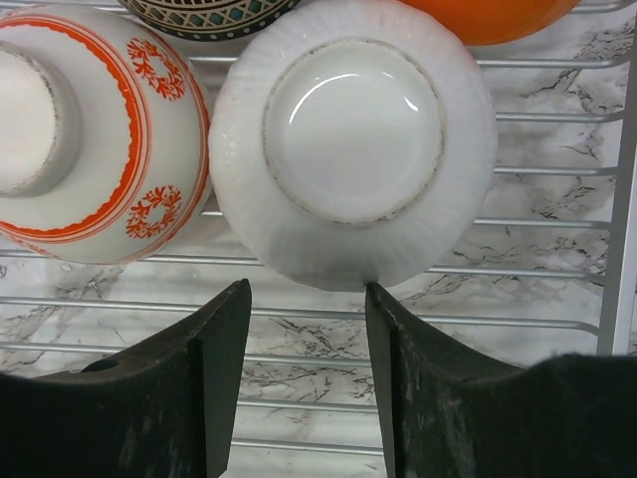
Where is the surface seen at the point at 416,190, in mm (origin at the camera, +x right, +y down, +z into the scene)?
(35, -19, 142)

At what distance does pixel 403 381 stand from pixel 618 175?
14.6 cm

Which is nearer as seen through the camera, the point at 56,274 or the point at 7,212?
the point at 7,212

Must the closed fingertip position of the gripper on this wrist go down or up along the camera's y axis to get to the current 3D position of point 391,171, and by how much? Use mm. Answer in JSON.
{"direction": "up", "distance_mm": 45}

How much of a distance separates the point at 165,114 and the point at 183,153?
0.055 ft

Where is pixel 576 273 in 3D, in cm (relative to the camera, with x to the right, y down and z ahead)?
(14.8, 1.8, 22.3)

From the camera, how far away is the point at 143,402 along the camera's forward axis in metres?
0.063

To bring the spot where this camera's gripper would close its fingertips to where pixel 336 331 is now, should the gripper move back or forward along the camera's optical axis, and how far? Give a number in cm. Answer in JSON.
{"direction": "forward", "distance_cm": 8.4}

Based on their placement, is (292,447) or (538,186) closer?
(538,186)

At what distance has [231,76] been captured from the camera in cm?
14.4

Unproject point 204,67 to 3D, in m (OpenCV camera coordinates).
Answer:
(-0.066, -0.099, 0.219)

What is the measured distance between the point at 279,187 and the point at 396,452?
95mm

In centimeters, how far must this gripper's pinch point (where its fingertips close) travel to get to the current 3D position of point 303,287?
8.3

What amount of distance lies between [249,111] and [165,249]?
0.124m

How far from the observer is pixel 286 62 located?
0.138 m

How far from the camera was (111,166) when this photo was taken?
0.458 ft

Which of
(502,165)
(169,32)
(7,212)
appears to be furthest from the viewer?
(502,165)

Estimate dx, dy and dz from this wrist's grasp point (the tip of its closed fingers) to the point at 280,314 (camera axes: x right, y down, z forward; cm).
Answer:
(-1.9, 2.4, 8.4)

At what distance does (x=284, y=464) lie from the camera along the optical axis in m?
0.244

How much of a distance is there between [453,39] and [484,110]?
28 mm

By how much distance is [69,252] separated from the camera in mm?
156

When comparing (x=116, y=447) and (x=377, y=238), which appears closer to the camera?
(x=116, y=447)

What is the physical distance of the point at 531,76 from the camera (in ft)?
0.699

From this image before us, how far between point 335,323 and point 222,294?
0.113m

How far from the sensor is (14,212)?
14.0 cm

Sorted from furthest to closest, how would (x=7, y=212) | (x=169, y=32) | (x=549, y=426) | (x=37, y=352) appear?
(x=37, y=352), (x=169, y=32), (x=7, y=212), (x=549, y=426)

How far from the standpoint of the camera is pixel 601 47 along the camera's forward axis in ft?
0.689
